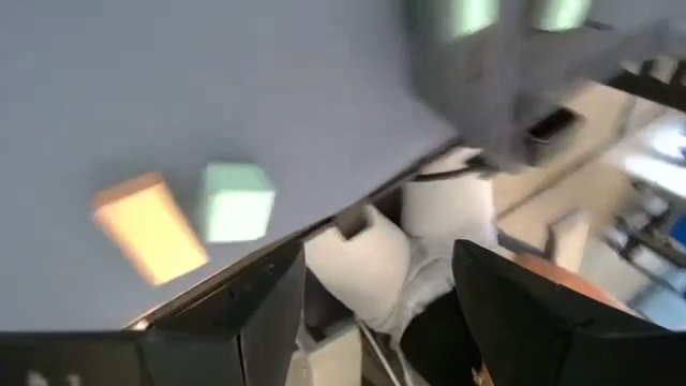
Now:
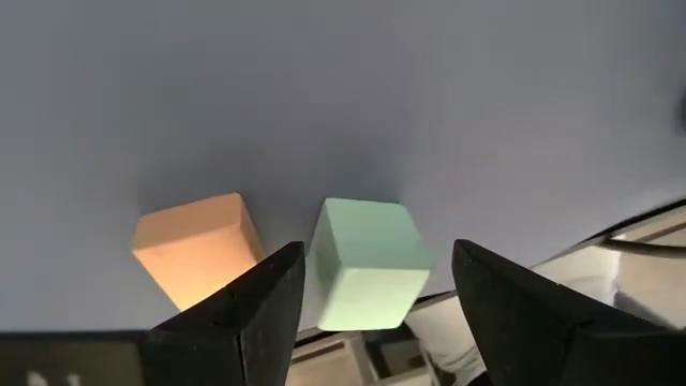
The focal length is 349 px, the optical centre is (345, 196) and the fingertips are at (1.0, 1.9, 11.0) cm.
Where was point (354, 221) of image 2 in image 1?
[223, 173]
